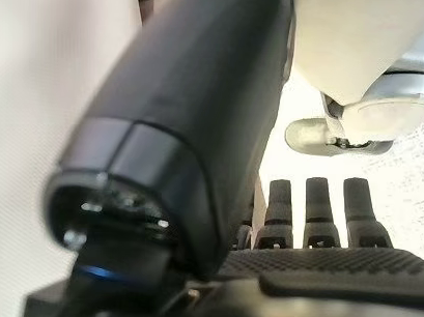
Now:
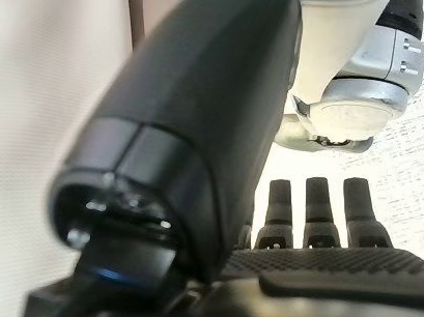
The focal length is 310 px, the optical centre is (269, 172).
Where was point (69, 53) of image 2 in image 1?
[86, 66]
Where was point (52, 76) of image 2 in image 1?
[69, 89]
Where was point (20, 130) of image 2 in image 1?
[39, 147]
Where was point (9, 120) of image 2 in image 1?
[28, 137]
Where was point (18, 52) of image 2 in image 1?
[33, 66]
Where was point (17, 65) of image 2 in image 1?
[33, 80]
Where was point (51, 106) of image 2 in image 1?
[70, 120]
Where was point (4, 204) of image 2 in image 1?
[26, 226]
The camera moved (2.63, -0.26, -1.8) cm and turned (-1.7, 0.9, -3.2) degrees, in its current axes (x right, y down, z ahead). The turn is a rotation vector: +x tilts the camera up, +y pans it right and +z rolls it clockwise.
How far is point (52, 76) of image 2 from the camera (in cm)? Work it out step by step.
In image 1: (69, 89)
Lens distortion: small
Without the rotation = (69, 89) rotated by (1.7, -0.9, 3.2) degrees = (66, 67)
Disparity in x = 66 − 52 = 14 px
Pixels from centre = 66 − 269 = -203 px
Depth = (focal length × move right − pixels from centre × move ahead) / disparity = (310 × 2.63 − (-203) × (-1.8)) / 14 = (815.3 − 365.4) / 14 = 449.9 / 14 = 32.1 cm
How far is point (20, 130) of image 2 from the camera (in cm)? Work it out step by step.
In image 1: (39, 147)
Lens distortion: small
Without the rotation = (39, 147) rotated by (1.7, -0.9, 3.2) degrees = (33, 124)
Disparity in x = 33 − 20 = 13 px
Pixels from centre = 33 − 269 = -236 px
Depth = (focal length × move right − pixels from centre × move ahead) / disparity = (310 × 2.63 − (-236) × (-1.8)) / 13 = (815.3 − 424.8) / 13 = 390.5 / 13 = 30.0 cm
